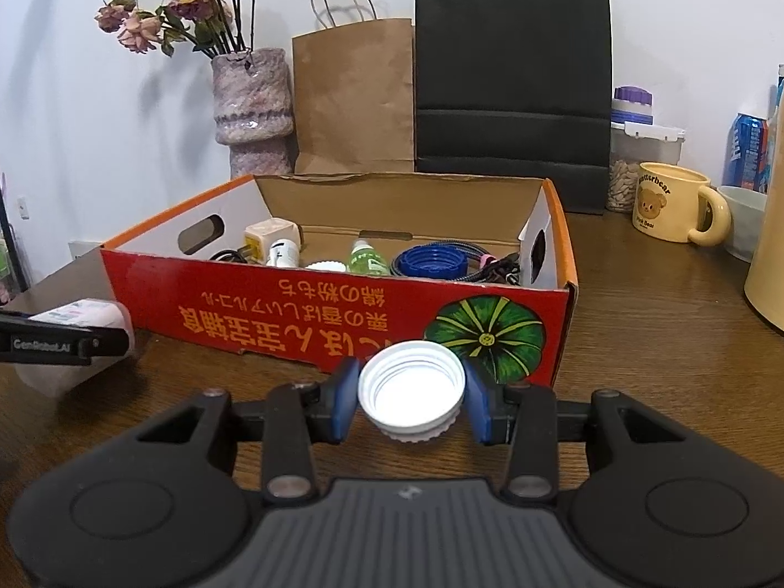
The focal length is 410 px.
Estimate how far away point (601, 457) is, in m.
0.070
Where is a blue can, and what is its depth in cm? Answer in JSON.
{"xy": [745, 166], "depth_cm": 46.4}
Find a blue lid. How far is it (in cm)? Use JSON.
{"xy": [433, 260], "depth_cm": 33.1}
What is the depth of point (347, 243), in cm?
42.6
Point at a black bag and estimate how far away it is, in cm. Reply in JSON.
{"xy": [513, 47], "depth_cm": 44.6}
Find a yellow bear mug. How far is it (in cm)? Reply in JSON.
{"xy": [675, 196], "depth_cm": 39.0}
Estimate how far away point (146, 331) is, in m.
0.272
